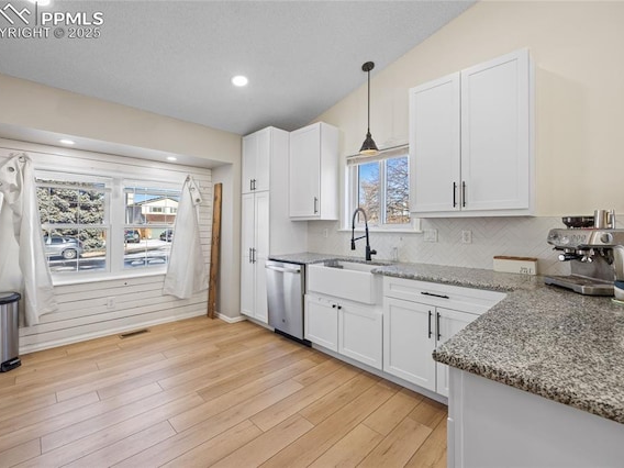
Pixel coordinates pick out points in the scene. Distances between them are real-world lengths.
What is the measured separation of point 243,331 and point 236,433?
1.86 m

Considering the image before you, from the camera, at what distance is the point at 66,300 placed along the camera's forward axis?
327cm

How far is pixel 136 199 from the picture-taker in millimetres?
3841

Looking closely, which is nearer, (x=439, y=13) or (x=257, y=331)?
(x=439, y=13)

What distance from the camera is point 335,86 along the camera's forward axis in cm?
338

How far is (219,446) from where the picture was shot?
1.76 metres

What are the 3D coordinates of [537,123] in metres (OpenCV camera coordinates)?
(1.72, -0.84, 2.20)

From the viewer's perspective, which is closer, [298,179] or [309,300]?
[309,300]

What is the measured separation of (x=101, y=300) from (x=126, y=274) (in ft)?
1.32

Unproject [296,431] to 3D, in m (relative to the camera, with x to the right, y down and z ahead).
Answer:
(-0.10, 1.26, 1.88)

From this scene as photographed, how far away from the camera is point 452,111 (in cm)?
231

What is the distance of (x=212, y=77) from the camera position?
117 inches

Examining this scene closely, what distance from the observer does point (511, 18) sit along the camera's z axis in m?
2.34

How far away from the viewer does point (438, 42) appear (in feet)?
9.11

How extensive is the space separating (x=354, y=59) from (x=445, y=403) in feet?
10.5

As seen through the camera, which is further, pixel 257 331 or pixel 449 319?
pixel 257 331

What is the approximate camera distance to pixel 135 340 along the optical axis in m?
3.40

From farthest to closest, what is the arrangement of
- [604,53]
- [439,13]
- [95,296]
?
1. [95,296]
2. [439,13]
3. [604,53]

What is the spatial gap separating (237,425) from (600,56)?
3489 millimetres

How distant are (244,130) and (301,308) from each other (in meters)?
2.48

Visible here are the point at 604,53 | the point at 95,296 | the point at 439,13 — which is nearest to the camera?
the point at 604,53

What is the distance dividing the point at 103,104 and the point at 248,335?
2.93 m

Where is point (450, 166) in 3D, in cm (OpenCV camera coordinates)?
(111, -54, 232)
